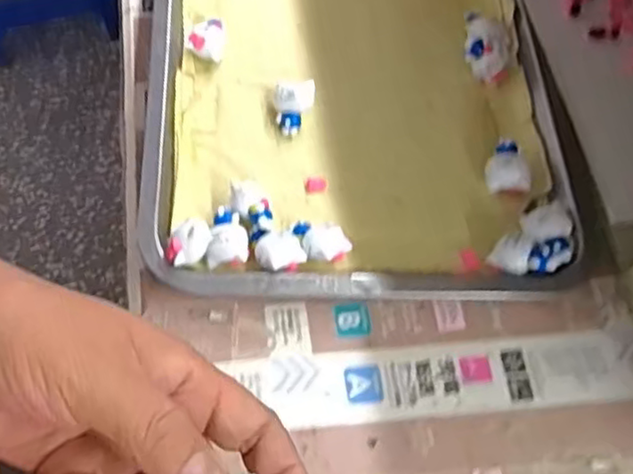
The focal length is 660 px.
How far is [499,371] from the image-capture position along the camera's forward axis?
0.38 metres

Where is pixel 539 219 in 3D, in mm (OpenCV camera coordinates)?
(128, -11, 404)

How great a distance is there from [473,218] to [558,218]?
4.6cm

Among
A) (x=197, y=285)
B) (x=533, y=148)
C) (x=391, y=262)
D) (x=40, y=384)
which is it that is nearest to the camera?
(x=40, y=384)

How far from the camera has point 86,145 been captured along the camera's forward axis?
4.005 ft

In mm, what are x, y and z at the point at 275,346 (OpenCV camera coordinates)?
(-24, 60, 371)

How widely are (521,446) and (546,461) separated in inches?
0.54

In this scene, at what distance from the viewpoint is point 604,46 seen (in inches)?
18.57

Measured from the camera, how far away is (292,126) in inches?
16.55

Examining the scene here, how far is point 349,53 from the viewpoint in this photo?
1.497 feet

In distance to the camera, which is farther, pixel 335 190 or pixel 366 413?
pixel 335 190

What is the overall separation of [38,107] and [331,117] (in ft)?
3.31

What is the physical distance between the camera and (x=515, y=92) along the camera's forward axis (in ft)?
1.49

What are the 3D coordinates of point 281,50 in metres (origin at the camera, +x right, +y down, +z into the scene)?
(-0.024, -0.129, 0.450)

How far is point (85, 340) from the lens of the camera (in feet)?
0.73

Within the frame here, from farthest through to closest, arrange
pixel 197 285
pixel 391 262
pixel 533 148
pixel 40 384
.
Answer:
pixel 533 148 > pixel 391 262 > pixel 197 285 > pixel 40 384

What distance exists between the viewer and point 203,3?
45.6 centimetres

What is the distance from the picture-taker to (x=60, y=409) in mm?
217

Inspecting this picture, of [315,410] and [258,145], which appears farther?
[258,145]

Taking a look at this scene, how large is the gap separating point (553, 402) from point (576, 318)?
0.05m

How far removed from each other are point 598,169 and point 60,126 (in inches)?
41.79

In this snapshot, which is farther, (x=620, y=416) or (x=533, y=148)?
(x=533, y=148)

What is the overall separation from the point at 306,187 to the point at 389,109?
8.2 cm
